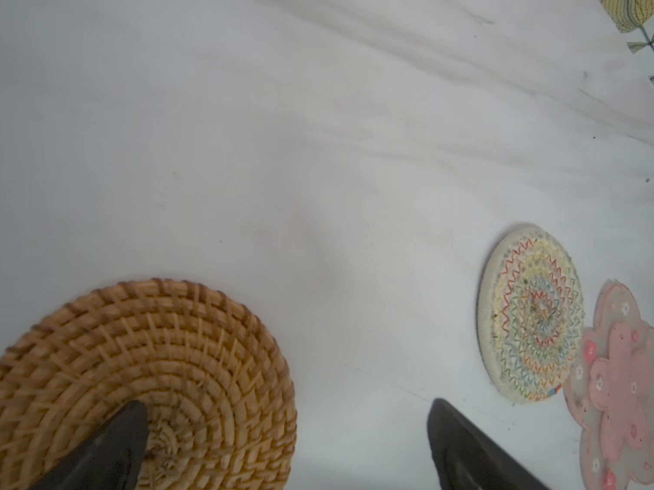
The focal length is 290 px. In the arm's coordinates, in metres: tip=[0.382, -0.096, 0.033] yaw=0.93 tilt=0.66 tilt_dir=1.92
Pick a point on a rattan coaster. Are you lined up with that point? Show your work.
Rattan coaster: pixel (127, 395)
Where the gripper would land if it went straight down: (263, 395)
Offset right in the image: about -0.048 m
Offset up in the image: about 0.007 m
Image right, in the arm's axes = (cos(yaw), sin(yaw)) = (cos(0.93), sin(0.93)) = (0.598, 0.802)
Image up, in the arm's axes = (-sin(yaw), cos(yaw)) = (-0.802, 0.598)
Move = offset right * image right + offset up * image up = -0.048 * (0.598, 0.802) + 0.007 * (-0.802, 0.598) = (-0.034, -0.034) m
Goal = tip + move = (0.382, -0.096) + (-0.034, -0.034) = (0.348, -0.130) m
Distance to move = sqrt((-0.034)^2 + (-0.034)^2) = 0.048 m
Lined up (within 0.02 m)? 0.048 >= 0.02, so no
